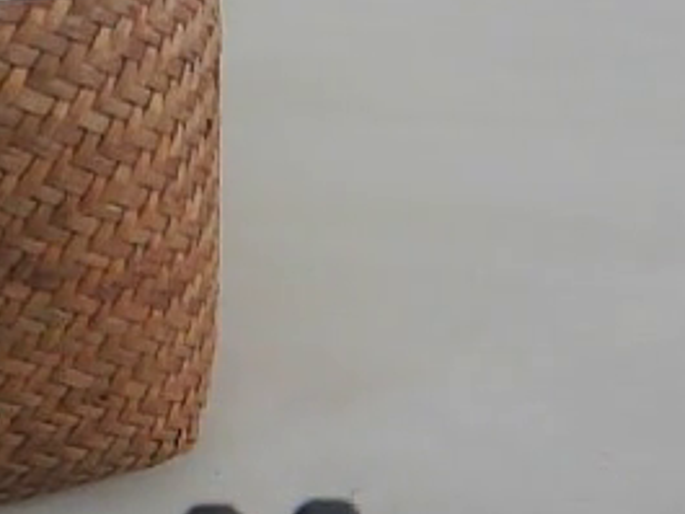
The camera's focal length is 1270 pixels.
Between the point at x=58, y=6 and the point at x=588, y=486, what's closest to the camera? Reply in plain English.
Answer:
The point at x=58, y=6 is closer.
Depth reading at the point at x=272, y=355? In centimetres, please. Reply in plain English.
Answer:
Close to 40.5 centimetres.
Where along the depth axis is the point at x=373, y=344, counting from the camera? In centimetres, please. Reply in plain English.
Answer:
The depth is 41.0 centimetres.
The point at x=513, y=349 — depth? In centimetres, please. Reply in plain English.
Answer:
Approximately 41.1 centimetres.
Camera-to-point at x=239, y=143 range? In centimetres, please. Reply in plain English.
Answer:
It's 51.4 centimetres away.
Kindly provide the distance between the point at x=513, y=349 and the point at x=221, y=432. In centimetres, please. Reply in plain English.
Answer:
approx 10.0 centimetres
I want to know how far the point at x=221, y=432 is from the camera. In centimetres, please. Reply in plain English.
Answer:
The point at x=221, y=432 sits about 37.5 centimetres away.
